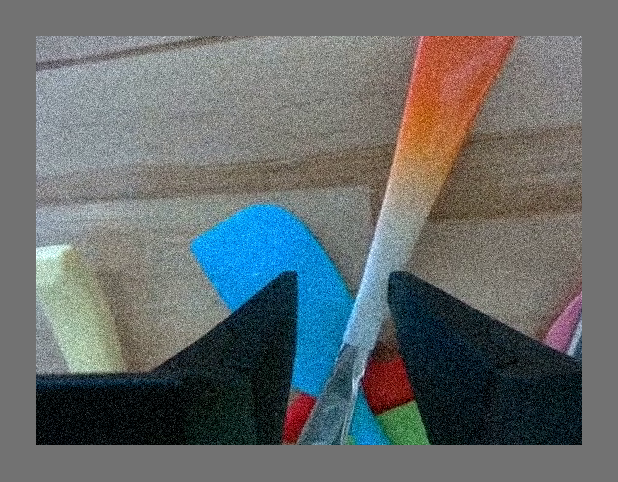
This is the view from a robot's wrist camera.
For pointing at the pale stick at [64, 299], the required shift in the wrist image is down.
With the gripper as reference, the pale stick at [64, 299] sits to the left.
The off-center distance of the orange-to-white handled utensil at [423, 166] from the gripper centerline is 1.8 cm to the right.
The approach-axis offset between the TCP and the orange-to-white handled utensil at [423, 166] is 0.9 cm.
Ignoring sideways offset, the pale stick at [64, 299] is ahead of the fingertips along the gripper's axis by 2.4 cm.
